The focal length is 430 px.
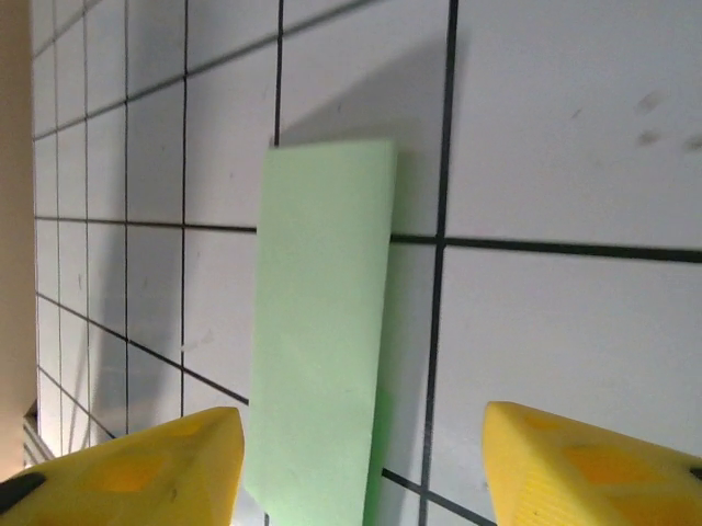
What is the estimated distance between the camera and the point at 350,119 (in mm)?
191

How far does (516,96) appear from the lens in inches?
5.58

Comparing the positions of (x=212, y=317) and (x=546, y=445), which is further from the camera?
(x=212, y=317)

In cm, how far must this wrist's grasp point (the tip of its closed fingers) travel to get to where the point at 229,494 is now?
2.9

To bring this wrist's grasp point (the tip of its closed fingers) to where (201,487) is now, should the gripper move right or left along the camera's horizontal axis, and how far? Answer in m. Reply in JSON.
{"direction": "left", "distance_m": 0.027}

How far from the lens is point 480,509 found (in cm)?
15.6

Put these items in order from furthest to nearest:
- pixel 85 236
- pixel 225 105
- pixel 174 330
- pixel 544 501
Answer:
pixel 85 236, pixel 174 330, pixel 225 105, pixel 544 501

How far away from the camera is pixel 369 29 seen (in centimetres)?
18.2

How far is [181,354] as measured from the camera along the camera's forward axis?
30.5 centimetres

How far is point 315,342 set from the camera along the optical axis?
0.211 metres

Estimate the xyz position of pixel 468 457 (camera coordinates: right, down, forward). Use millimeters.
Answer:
(43, 70, 158)

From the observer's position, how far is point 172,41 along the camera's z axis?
296 millimetres

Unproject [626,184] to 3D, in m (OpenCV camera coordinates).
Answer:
(0.078, -0.024, 0.122)

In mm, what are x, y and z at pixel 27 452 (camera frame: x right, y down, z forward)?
(-478, 273, 636)

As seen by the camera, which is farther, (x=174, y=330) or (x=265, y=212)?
(x=174, y=330)

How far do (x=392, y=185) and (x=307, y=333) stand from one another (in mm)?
85

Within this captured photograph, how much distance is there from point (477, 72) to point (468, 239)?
58 millimetres

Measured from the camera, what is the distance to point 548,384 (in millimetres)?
138

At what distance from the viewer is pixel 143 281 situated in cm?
34.3

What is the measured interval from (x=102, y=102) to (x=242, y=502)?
0.356 m

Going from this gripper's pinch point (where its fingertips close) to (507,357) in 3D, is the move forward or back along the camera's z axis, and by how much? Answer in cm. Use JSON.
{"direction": "forward", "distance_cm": 5.4}

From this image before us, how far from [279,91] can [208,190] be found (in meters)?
0.083

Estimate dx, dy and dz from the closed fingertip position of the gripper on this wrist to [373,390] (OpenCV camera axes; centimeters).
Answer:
(0.8, 1.9, 9.4)

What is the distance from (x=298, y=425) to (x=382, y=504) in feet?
0.188

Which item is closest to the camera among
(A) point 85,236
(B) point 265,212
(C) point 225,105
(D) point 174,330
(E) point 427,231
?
(E) point 427,231

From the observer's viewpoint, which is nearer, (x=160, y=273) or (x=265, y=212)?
(x=265, y=212)

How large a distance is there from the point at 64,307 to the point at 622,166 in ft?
1.822
